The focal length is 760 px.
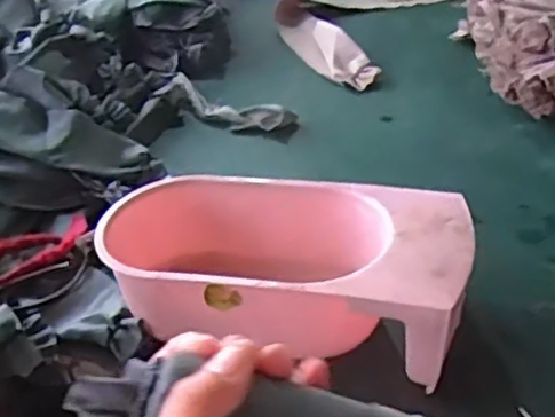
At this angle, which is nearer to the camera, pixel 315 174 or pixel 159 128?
pixel 315 174

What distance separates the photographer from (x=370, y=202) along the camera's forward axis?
0.631 m

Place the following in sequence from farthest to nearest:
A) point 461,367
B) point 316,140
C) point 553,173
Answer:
point 316,140 → point 553,173 → point 461,367

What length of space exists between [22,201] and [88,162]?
8.3 centimetres

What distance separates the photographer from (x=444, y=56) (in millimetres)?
1060

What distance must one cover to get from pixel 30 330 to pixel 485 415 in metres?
0.373

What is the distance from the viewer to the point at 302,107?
3.179 ft

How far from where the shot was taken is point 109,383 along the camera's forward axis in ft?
0.968

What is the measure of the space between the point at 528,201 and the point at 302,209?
0.254 metres

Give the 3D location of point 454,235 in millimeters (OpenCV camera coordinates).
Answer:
(133, 20, 575)

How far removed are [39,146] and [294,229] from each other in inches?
12.26

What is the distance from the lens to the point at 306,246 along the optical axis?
65.4 centimetres

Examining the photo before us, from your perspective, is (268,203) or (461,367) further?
(268,203)

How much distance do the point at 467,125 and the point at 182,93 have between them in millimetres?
360

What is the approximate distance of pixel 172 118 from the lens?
96.3cm

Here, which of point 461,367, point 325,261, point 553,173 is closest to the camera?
point 461,367

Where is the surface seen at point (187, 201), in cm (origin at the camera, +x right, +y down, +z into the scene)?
(-8.1, -0.7, 67.7)

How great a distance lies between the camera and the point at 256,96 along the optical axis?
1.010 metres

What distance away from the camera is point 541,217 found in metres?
0.741

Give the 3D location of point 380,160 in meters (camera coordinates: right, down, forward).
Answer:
(0.114, -0.053, 0.848)

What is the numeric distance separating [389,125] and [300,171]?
13.8cm

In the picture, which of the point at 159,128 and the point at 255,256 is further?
the point at 159,128

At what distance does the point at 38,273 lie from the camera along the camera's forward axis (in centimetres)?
70.7
